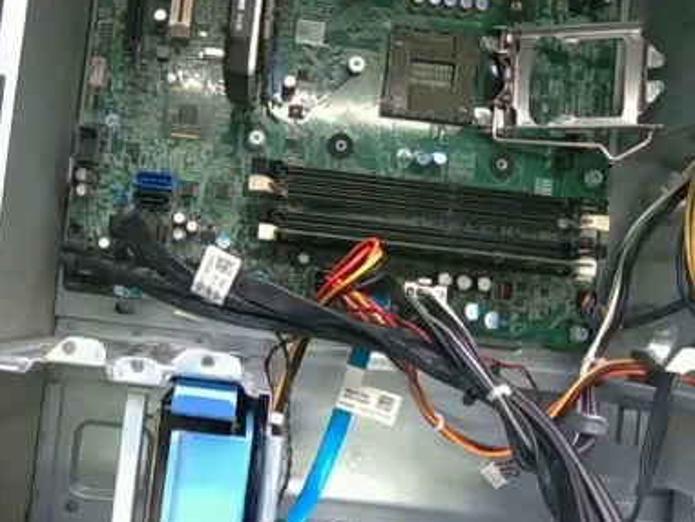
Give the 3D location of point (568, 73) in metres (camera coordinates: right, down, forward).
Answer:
(0.102, -0.087, 0.355)

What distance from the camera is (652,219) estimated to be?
347 millimetres

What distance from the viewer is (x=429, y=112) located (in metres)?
0.342

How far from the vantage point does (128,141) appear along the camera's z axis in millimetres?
322

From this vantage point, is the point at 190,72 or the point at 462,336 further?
the point at 190,72

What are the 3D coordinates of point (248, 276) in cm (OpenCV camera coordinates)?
(-3.5, 0.6, 25.5)

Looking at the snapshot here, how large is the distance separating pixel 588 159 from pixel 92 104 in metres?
0.230

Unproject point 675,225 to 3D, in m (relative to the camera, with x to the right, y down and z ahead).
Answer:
(0.154, -0.017, 0.364)

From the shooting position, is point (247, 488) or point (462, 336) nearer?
point (247, 488)

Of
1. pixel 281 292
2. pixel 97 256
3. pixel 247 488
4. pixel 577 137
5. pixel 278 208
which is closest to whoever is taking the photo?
pixel 247 488

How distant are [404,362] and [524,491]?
0.120m

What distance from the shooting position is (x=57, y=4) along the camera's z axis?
0.887 ft

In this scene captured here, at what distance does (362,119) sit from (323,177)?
0.114 feet

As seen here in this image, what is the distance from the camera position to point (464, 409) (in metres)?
0.351

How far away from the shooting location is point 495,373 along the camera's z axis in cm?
28.0

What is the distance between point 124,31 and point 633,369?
0.265m

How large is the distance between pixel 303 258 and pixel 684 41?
182 mm

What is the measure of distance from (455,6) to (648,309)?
16.9cm

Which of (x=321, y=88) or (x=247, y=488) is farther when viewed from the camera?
(x=321, y=88)

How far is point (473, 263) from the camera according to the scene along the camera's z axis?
0.338 metres

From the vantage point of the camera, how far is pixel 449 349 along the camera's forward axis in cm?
28.1

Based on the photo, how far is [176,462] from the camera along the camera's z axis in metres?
0.182

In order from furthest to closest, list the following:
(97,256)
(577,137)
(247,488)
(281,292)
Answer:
(577,137), (97,256), (281,292), (247,488)
